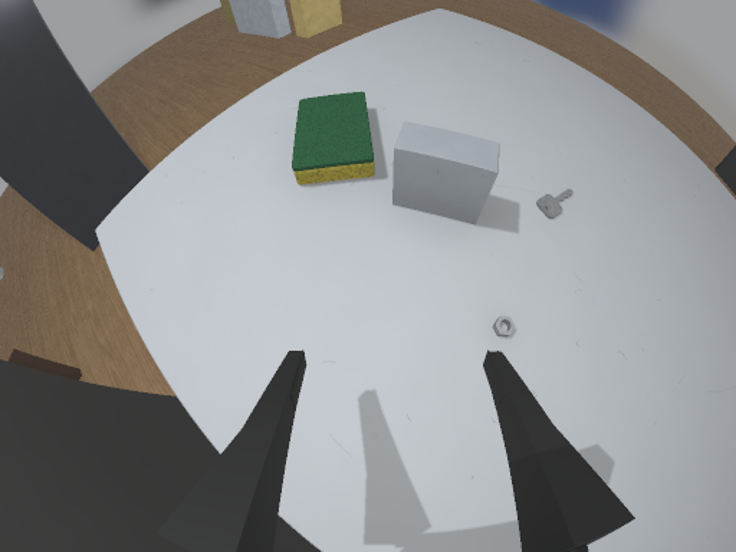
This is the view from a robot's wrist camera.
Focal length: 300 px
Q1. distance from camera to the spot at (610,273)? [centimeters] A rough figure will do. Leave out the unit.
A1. 20

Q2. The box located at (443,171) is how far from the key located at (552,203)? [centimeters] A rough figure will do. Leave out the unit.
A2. 12

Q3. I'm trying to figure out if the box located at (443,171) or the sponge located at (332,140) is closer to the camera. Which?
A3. box

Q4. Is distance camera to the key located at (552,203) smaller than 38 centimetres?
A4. Yes.

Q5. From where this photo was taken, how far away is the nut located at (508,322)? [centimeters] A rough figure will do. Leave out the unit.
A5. 19

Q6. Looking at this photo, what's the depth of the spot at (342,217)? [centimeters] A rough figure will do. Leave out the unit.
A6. 23

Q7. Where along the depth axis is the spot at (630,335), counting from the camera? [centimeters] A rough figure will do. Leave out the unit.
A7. 18

